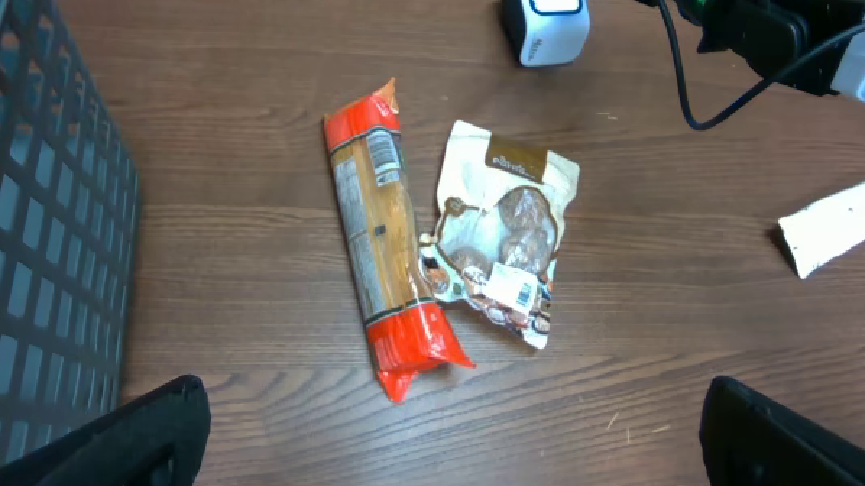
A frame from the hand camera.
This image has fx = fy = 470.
* **the white packet at (508, 181) offset from gripper (L/R):** 65 millimeters right
* **the white packet at (508, 181) along-axis offset from the fingertips:** 406 millimeters
